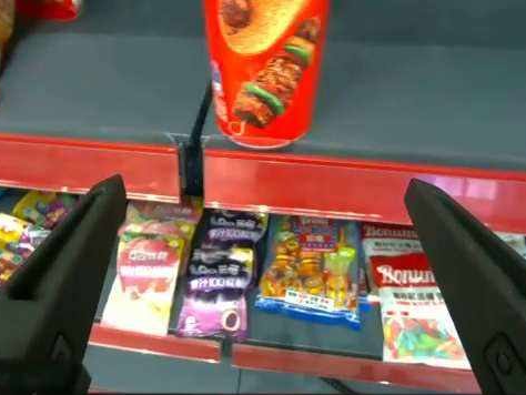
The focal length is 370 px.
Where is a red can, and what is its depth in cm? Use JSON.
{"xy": [263, 67], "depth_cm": 18.8}
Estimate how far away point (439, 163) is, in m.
0.223
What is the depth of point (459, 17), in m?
0.340
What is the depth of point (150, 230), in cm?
65.0
